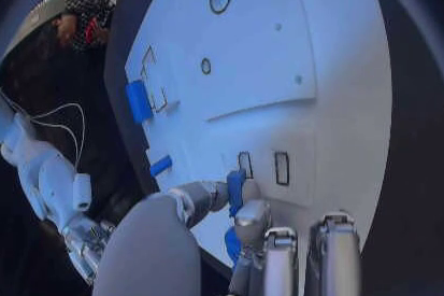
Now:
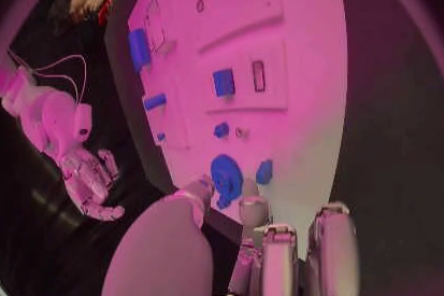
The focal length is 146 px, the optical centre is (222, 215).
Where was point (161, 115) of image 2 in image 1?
[168, 179]
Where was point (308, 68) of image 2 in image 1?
[340, 164]
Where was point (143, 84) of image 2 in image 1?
[146, 138]
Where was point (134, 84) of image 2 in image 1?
[137, 134]
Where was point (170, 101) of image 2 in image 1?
[177, 166]
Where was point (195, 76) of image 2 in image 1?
[204, 149]
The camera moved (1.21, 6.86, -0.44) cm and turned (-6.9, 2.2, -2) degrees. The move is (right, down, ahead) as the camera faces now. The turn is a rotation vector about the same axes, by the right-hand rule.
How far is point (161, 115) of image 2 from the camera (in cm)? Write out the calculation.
Match in image 1: (168, 179)
Lens distortion: too large to triangulate
Depth by eye ~ 26.2 cm
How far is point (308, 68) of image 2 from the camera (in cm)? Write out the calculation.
Match in image 1: (340, 164)
Lens distortion: too large to triangulate
Depth by eye ~ 9.5 cm
